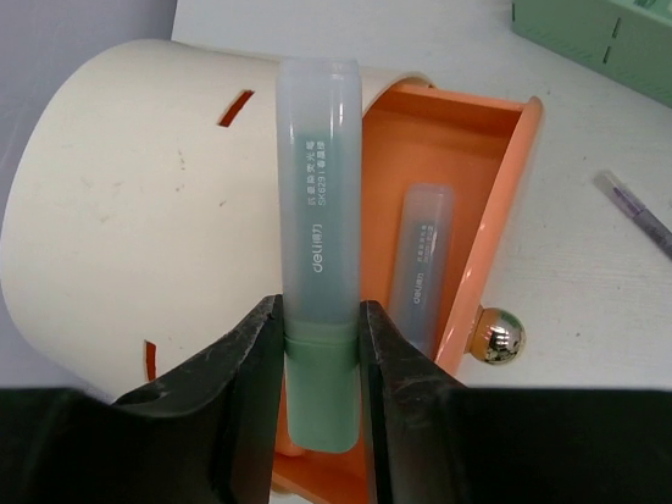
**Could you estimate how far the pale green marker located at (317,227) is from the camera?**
~129 mm.

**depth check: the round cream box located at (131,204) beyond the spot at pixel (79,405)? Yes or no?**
Yes.

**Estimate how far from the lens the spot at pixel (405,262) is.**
~218 mm.

